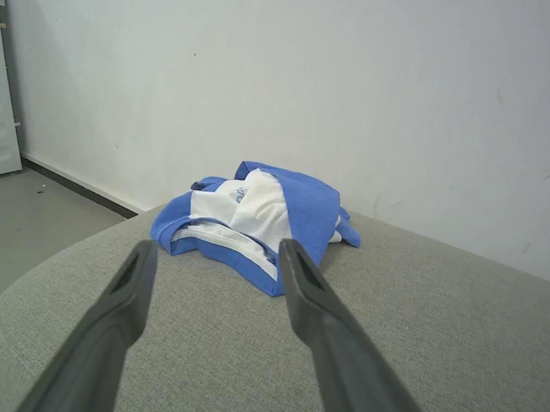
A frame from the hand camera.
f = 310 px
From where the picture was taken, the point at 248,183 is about 385 mm away.
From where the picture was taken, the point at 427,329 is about 306 mm away.
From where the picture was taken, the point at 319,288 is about 89 mm away.
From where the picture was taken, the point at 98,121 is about 1004 mm away.
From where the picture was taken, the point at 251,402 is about 226 mm away.
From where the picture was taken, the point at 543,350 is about 309 mm away.
